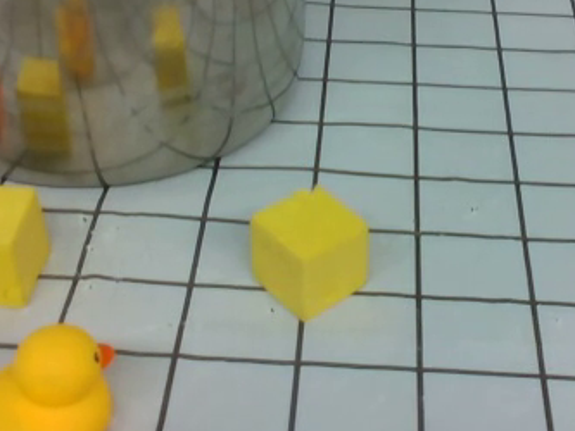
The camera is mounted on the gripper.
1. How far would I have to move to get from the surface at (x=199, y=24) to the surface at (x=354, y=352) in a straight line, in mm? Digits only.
154
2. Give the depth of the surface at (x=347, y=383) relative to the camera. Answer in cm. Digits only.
41.3
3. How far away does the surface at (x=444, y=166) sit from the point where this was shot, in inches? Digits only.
20.4
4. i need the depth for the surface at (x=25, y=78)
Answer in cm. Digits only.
45.3
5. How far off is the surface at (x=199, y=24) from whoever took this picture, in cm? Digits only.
45.0
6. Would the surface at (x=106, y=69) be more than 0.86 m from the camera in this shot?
nope
